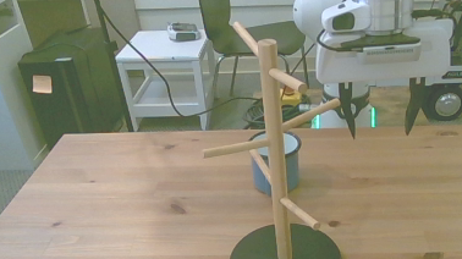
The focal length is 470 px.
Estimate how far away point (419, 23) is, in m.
0.684
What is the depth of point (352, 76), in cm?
71.3
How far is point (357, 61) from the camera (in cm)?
70.2
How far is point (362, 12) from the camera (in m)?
0.650
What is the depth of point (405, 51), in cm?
69.3
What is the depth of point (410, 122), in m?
0.753
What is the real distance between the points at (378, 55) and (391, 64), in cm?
2.4
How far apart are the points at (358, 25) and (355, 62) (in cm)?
6.1
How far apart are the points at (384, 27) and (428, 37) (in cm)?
7.6
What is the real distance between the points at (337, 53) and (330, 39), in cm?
2.8
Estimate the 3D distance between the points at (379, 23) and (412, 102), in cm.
14.6
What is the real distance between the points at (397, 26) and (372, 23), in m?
0.035
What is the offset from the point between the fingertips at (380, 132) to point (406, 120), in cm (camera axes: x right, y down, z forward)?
3.7, -1.8, -1.7
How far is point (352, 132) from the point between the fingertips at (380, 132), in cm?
4.9
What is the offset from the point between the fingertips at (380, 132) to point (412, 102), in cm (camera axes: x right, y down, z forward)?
4.1, -4.5, -3.8
